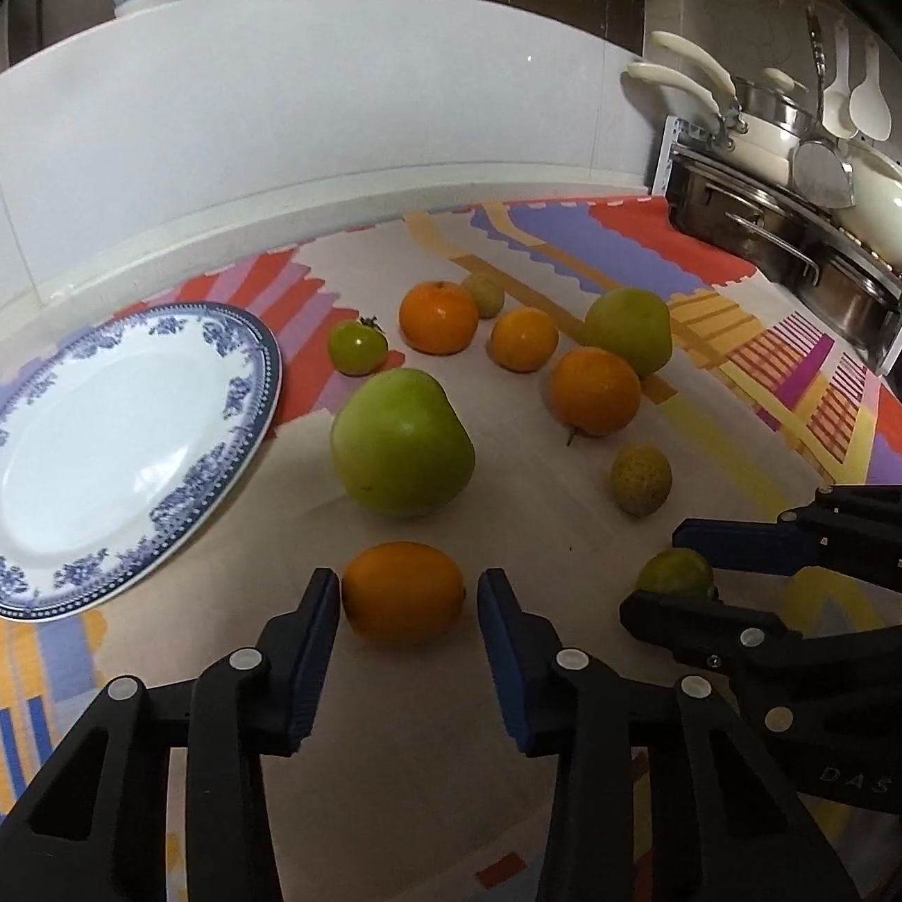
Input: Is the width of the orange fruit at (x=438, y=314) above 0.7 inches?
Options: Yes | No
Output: Yes
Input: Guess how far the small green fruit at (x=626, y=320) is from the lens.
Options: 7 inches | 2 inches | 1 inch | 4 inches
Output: 7 inches
